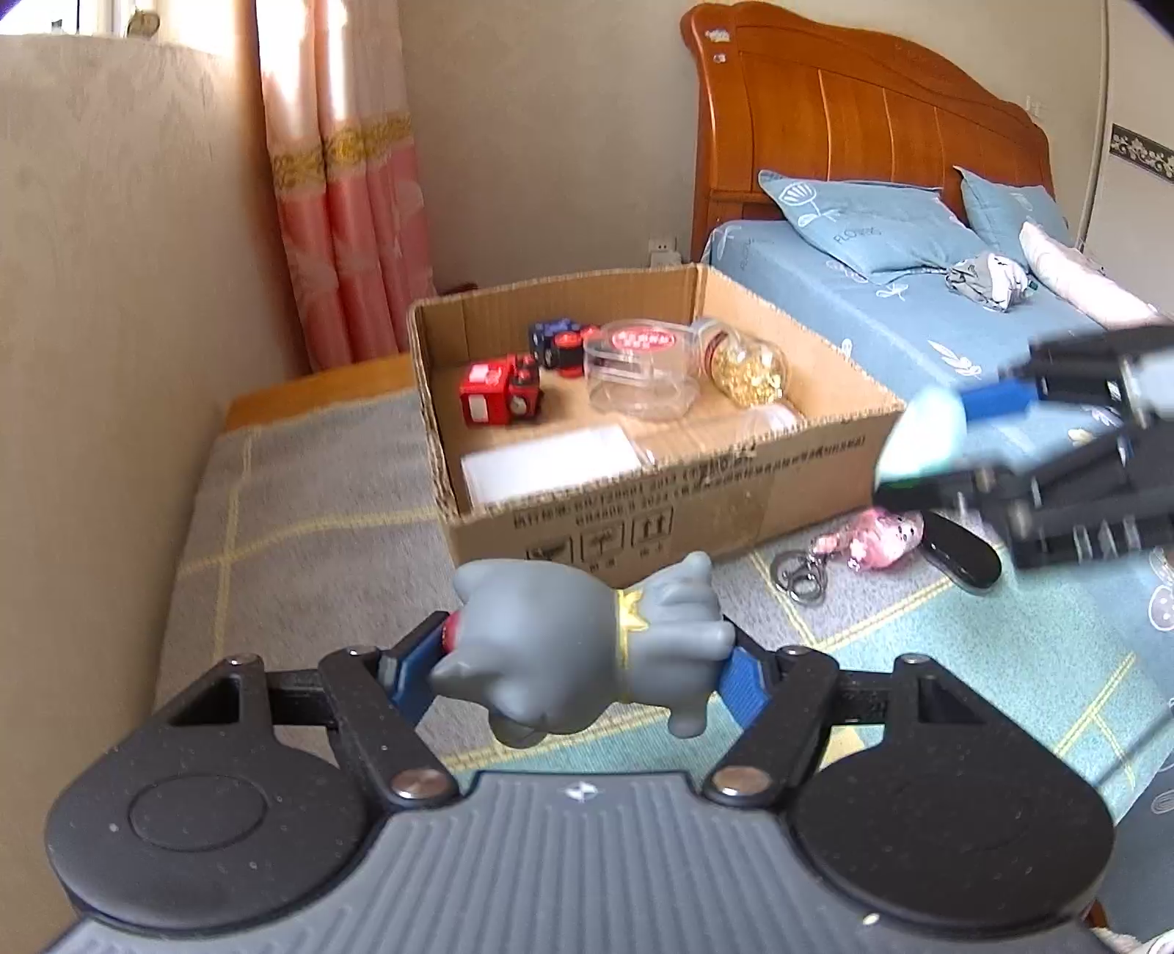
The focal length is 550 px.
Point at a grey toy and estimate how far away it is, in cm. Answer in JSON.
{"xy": [544, 643], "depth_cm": 11.8}
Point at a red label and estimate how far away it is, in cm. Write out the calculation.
Location: (629, 339)
Edges: (611, 338), (676, 338)
Apparent size = 676 − 611 = 65 px
Actual size ≈ 4.4 cm
Distance from the camera = focal length × actual size ÷ apparent size = 550 × 4.4 ÷ 65 = 37.2 cm
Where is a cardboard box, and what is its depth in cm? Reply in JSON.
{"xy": [719, 492], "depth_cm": 24.8}
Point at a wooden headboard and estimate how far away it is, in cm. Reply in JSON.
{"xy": [805, 97], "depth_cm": 107.2}
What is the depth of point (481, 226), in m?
1.265
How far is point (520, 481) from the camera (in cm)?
25.4
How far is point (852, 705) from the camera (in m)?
0.082
